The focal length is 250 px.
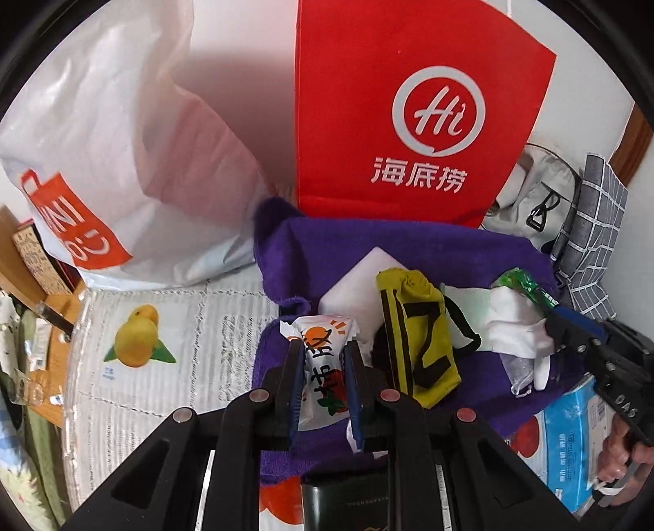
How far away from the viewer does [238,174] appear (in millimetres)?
180

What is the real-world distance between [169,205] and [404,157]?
0.601ft

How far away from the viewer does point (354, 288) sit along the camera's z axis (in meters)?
0.198

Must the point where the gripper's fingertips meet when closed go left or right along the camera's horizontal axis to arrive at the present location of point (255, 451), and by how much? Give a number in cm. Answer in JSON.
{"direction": "left", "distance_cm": 1.8}

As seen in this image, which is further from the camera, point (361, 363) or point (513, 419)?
point (513, 419)

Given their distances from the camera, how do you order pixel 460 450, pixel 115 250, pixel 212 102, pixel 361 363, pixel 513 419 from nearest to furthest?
pixel 460 450 → pixel 361 363 → pixel 115 250 → pixel 513 419 → pixel 212 102

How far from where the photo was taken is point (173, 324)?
7.96 inches

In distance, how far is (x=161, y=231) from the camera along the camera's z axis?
0.136m

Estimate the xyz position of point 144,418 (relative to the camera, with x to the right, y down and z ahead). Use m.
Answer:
(-0.156, 0.118, 0.155)

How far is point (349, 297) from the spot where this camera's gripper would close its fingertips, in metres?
0.071

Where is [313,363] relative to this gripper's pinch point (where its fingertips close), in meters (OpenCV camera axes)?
(-0.004, 0.002, -0.020)

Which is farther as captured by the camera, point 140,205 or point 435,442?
point 140,205

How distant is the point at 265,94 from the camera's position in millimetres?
218

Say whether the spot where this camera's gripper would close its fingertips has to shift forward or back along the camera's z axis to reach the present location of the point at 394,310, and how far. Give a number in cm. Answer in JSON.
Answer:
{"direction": "forward", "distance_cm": 2.9}

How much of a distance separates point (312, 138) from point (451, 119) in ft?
0.379

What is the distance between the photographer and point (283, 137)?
251 mm

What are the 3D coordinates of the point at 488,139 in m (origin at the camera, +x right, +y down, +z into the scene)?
(0.149, -0.131, 0.163)

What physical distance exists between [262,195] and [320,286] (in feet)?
0.336

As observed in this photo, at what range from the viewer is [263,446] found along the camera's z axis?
6.3 cm

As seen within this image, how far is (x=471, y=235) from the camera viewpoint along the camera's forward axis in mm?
251

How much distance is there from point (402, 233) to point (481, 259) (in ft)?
0.380

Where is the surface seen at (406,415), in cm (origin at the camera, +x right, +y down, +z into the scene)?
(2.5, 4.0, 6.6)

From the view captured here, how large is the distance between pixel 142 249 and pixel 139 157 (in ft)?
0.242

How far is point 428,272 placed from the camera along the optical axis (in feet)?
0.827

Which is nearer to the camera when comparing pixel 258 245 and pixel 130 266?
pixel 130 266

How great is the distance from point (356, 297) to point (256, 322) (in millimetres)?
90

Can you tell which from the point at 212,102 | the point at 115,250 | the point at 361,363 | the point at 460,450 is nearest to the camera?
the point at 460,450
